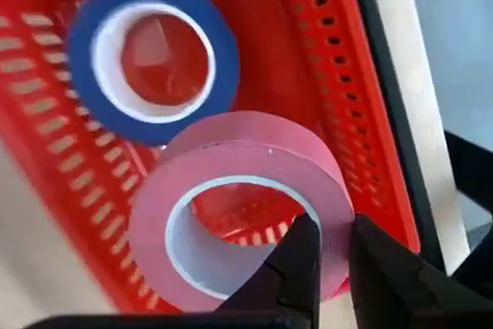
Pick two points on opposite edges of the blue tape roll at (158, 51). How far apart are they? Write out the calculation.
Actual size ≈ 6.1 cm
Opposite edges: (79, 94), (223, 18)
Size in pixels = √((223 - 79)² + (94 - 18)²) = 163 px
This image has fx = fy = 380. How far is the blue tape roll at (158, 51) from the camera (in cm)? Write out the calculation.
Depth = focal length × actual size / size in pixels = 380 × 6.1 / 163 = 14.2 cm
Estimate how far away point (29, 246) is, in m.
0.18
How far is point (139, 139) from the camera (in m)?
0.15
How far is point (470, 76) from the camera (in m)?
1.03
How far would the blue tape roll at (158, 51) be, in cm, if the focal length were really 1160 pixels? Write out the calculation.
Depth = focal length × actual size / size in pixels = 1160 × 6.1 / 163 = 43.4 cm
